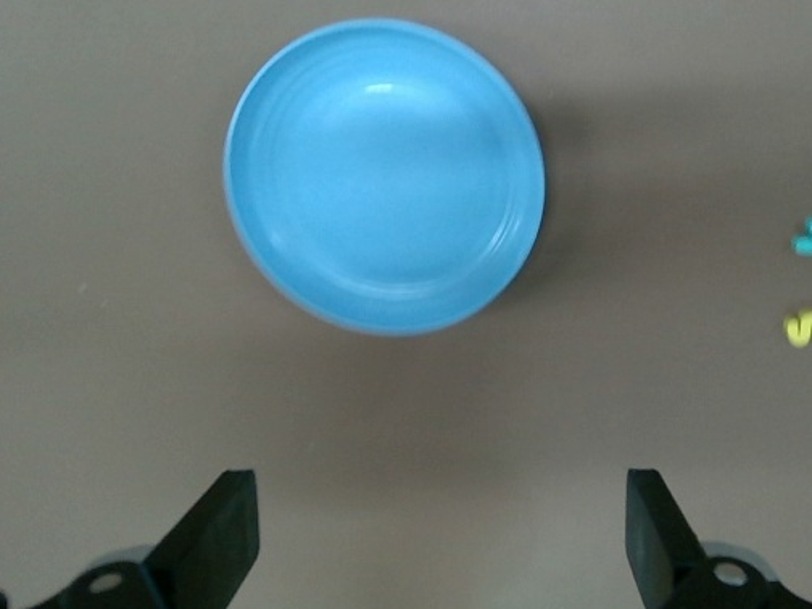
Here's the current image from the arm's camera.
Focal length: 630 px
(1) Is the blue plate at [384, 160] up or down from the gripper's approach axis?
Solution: up
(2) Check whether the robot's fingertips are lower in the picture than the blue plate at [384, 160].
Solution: yes
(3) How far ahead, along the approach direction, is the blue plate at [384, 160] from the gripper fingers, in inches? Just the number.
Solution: 9.5
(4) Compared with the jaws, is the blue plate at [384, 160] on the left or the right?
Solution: left
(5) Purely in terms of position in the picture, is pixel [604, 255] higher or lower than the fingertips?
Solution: higher
